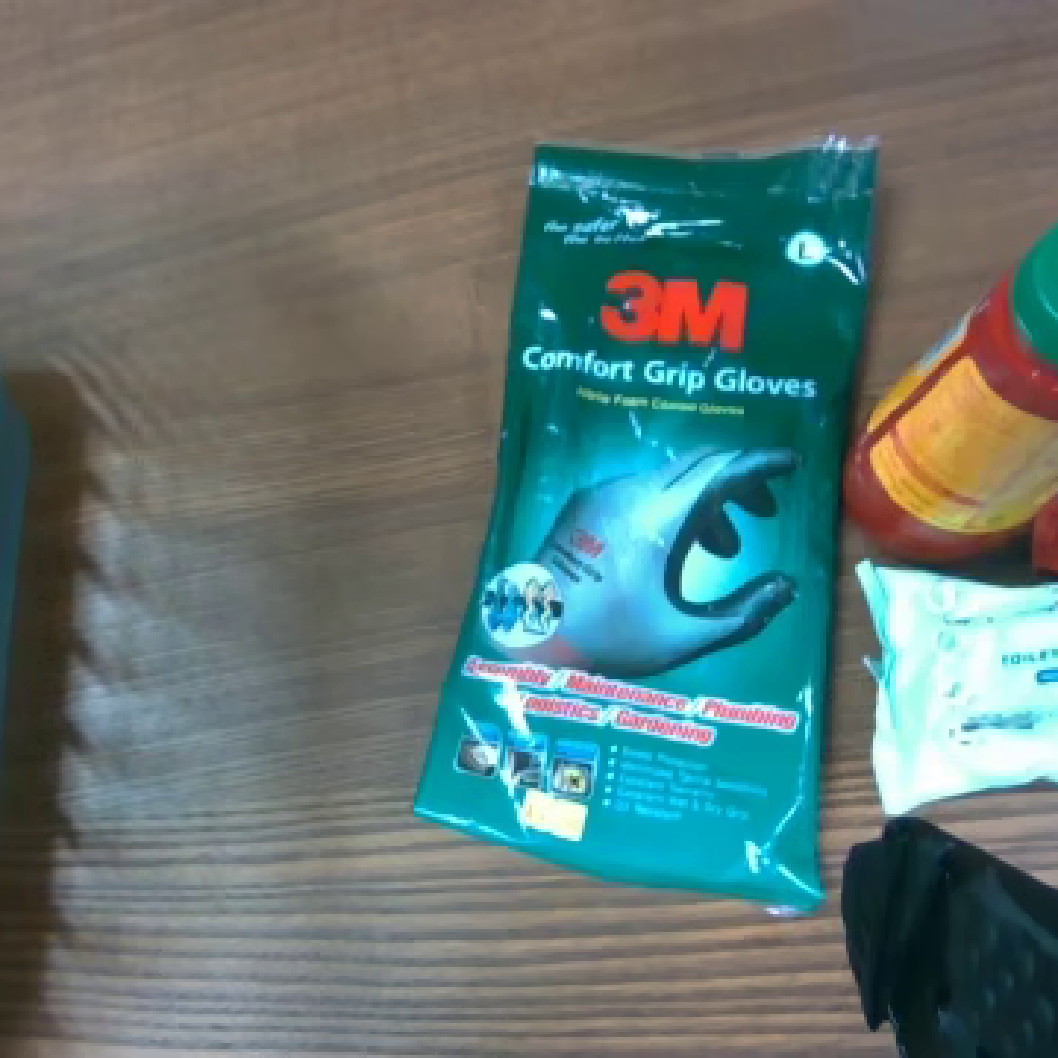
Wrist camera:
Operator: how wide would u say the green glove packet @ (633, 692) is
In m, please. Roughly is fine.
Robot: roughly 0.12 m
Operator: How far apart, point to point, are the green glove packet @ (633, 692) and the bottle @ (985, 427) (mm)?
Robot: roughly 140 mm
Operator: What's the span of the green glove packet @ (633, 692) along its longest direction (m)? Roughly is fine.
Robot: roughly 0.29 m
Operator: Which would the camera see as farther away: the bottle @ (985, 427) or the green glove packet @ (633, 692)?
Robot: the green glove packet
